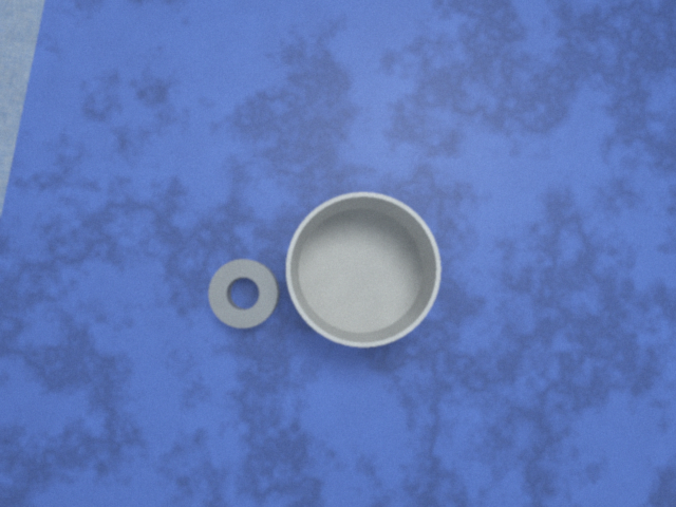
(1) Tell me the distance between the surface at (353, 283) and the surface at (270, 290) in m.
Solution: 0.082 metres
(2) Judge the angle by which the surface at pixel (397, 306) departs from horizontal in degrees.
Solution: 0°
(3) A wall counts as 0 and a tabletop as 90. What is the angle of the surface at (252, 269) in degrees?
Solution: 90°
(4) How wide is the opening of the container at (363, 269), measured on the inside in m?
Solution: 0.124 metres
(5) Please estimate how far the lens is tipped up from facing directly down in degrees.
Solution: 3°
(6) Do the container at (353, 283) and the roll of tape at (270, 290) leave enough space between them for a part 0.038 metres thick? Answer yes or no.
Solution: no
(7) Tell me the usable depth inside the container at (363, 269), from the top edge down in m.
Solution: 0.071 metres
